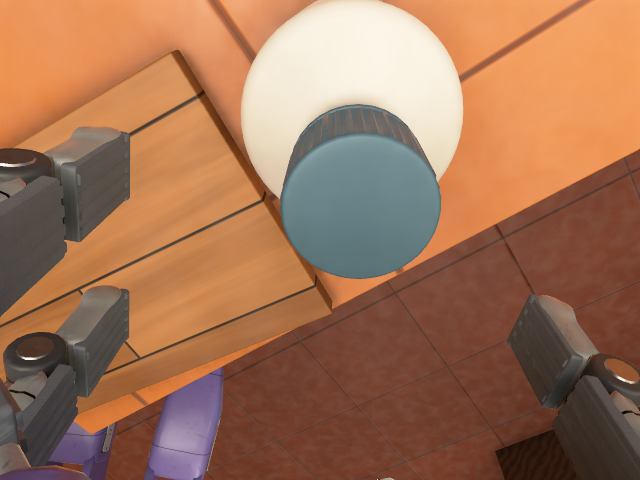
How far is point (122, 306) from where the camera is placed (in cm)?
15.2

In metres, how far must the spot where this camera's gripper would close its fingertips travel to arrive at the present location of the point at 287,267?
0.20

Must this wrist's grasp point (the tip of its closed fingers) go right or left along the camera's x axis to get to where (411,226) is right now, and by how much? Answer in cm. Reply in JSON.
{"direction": "right", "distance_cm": 1.9}

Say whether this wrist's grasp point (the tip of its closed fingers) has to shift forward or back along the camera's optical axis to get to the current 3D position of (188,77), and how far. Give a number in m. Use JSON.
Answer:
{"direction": "forward", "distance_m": 0.142}

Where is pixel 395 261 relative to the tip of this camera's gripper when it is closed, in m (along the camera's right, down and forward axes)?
(0.016, -0.008, -0.037)

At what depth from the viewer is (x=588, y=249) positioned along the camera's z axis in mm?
1375

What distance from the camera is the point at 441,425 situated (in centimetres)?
174.2

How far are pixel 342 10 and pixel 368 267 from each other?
92 mm

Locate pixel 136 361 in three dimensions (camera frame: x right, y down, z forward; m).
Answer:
(-0.158, 0.105, 0.406)

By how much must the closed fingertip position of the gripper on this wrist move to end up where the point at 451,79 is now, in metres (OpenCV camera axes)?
(0.043, -0.070, 0.011)

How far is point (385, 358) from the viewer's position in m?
1.60

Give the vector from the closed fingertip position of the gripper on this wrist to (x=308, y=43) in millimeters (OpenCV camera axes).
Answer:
(-7, -78, 1)

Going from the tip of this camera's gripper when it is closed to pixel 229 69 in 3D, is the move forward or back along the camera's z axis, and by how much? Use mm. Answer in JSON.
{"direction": "forward", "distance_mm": 153}

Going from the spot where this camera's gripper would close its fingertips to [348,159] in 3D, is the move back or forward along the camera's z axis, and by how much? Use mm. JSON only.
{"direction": "back", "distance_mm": 49}

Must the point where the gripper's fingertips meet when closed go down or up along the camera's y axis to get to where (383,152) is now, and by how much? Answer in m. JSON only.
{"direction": "up", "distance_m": 0.033}

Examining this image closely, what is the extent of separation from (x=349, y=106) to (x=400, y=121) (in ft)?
0.05

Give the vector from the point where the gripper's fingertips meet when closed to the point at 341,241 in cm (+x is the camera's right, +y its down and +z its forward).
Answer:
(0.2, -1.3, -4.0)

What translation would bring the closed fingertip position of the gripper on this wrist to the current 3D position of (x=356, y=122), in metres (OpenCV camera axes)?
(0.006, -0.041, -0.042)

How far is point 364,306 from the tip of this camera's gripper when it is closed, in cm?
136.4
